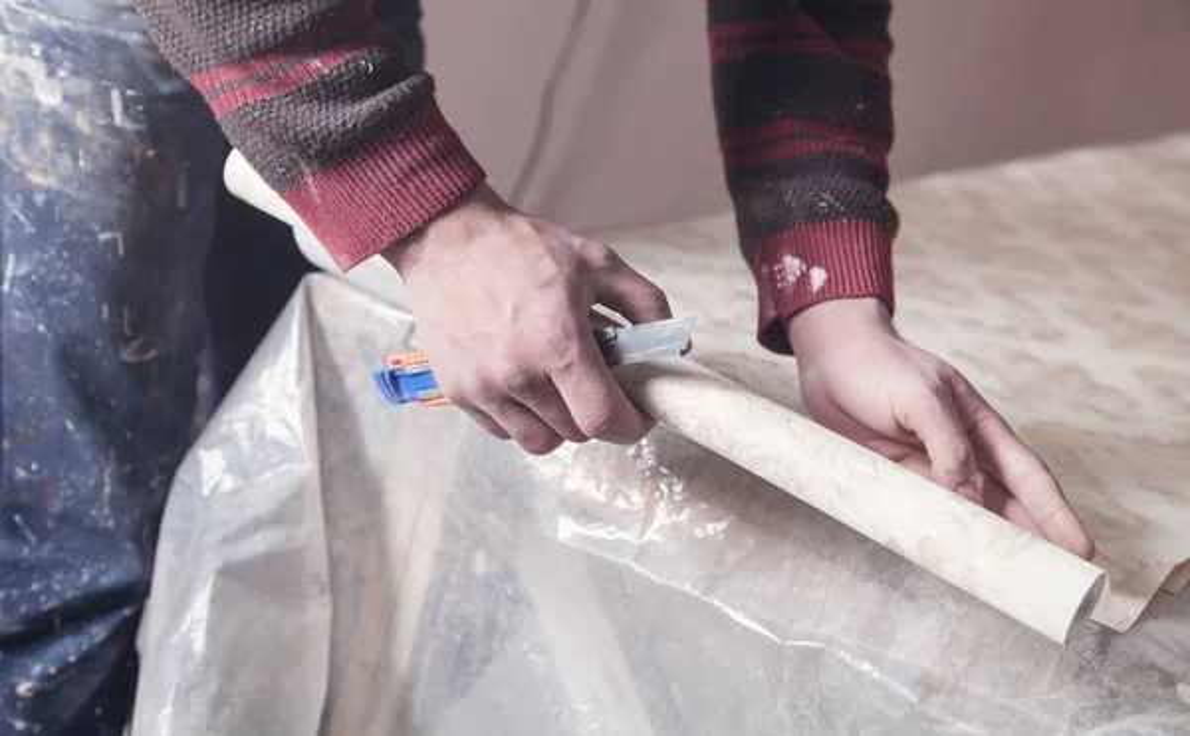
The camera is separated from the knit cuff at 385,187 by 32.4 inches.
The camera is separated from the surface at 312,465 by 41.1 inches.
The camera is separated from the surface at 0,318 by 41.0 inches.
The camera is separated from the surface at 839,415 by 36.8 inches.
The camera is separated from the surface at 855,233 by 37.3 inches.
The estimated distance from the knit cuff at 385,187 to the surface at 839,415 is 11.6 inches.
